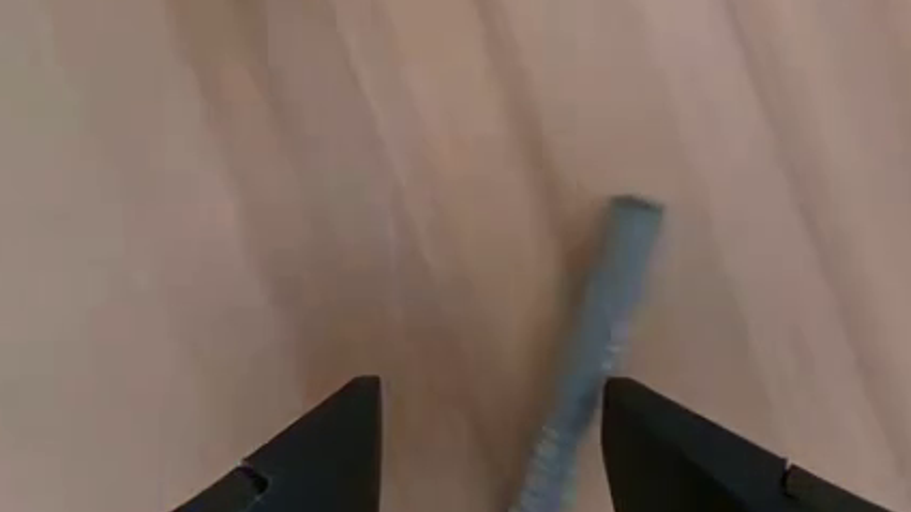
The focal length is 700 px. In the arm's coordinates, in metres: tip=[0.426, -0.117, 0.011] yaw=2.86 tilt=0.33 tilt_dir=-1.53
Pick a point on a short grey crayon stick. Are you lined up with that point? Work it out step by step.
Short grey crayon stick: pixel (573, 403)
Where the gripper would land: (498, 389)
Gap right in the picture ≈ 0.013 m
Gap up in the picture ≈ -0.001 m
Picture right, in the arm's axes = (cos(yaw), sin(yaw)) = (cos(2.86), sin(2.86)) = (-0.961, 0.278)
Picture up, in the arm's axes = (-sin(yaw), cos(yaw)) = (-0.278, -0.961)
Move = gap right × picture right + gap up × picture up = 0.013 × (-0.961, 0.278) + (-0.001) × (-0.278, -0.961) = (-0.012, 0.005) m
Target = tip + move = (0.426, -0.117) + (-0.012, 0.005) = (0.414, -0.112) m
Length of the move = √((-0.012)² + 0.005²) = 0.013 m
Lined up (within 0.02 m)? 0.013 < 0.02, so yes
